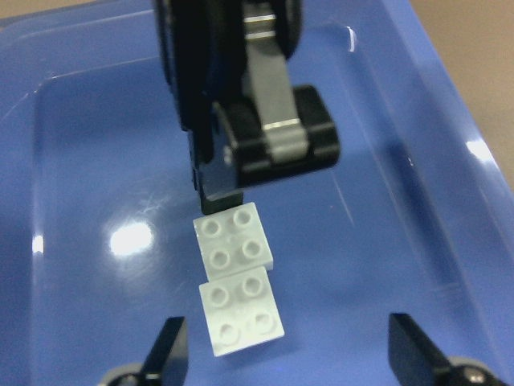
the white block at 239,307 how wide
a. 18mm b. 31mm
b
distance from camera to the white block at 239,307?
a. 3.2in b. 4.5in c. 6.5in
c
